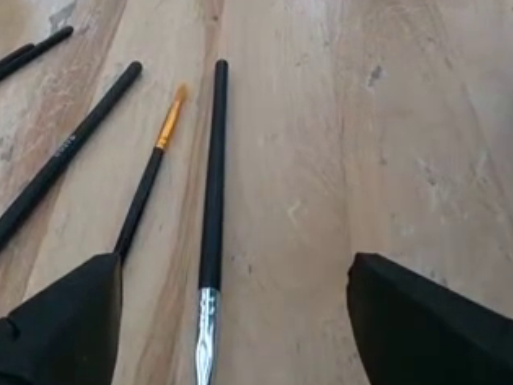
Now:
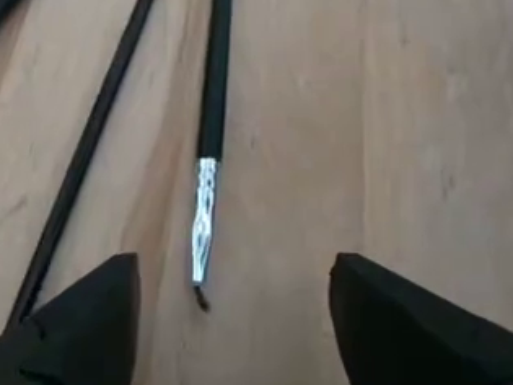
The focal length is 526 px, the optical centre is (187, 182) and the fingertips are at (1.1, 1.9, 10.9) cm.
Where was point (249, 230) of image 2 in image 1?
[251, 349]
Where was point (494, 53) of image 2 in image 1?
[472, 160]
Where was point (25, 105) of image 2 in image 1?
[57, 263]
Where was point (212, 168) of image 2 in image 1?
[212, 296]
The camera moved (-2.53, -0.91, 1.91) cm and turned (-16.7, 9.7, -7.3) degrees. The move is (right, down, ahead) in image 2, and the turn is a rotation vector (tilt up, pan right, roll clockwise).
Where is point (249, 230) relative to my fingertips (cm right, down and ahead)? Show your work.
Match in image 1: (251, 349)
Lens distortion: small
Corrected for the turn = (251, 349) rotated by (16.7, -9.7, 7.3) degrees = (149, 191)
Parallax in x = 149 - 249 = -100 px
Pixels from centre = 149 - 187 = -38 px
Depth = (focal length * move right - pixels from centre * move ahead) / parallax = (526 * (-2.53) - (-38) * 1.91) / (-100) = (-1330.78 - (-72.58)) / (-100) = -1258.2 / (-100) = 12.6 cm
Right of the camera = (x - centre x) * depth / focal length = (249 - 187) * 12.6 / 526 = 1.5 cm
Down from the camera = (y - centre y) * depth / focal length = (230 - 182) * 12.6 / 526 = 1.1 cm
Offset = (right, down, depth) - fingertips = (1.5, 1.1, 12.6) - (1.1, 1.9, 10.9) = (0.4, -0.8, 1.7) cm
Would the fingertips close on that exact spot? no
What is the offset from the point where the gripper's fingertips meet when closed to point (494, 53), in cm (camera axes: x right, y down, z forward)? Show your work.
Match in image 1: (472, 160)
Lens distortion: small
Corrected for the turn = (472, 160) rotated by (16.7, -9.7, 7.3) degrees = (385, 39)
Parallax in x = 385 - 494 = -109 px
Pixels from centre = 385 - 187 = 198 px
Depth = (focal length * move right - pixels from centre * move ahead) / parallax = (526 * (-2.53) - 198 * 1.91) / (-109) = (-1330.78 - 378.18) / (-109) = -1708.96 / (-109) = 15.7 cm
Right of the camera = (x - centre x) * depth / focal length = (494 - 187) * 15.7 / 526 = 9.2 cm
Down from the camera = (y - centre y) * depth / focal length = (53 - 182) * 15.7 / 526 = -3.9 cm
Offset = (right, down, depth) - fingertips = (9.2, -3.9, 15.7) - (1.1, 1.9, 10.9) = (8.1, -5.8, 4.8) cm
Would the fingertips close on that exact spot? no
